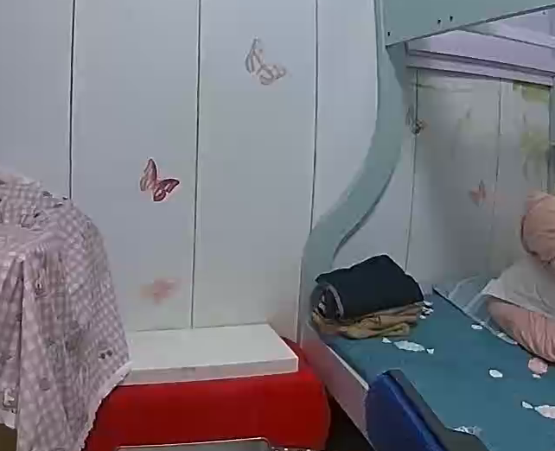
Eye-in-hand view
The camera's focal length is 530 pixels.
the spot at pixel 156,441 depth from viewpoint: 1.43 meters
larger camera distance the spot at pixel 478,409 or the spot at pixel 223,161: The spot at pixel 223,161
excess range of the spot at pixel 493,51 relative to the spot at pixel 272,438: 0.38 meters
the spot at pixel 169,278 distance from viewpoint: 1.74 meters
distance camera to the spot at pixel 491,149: 2.04 meters
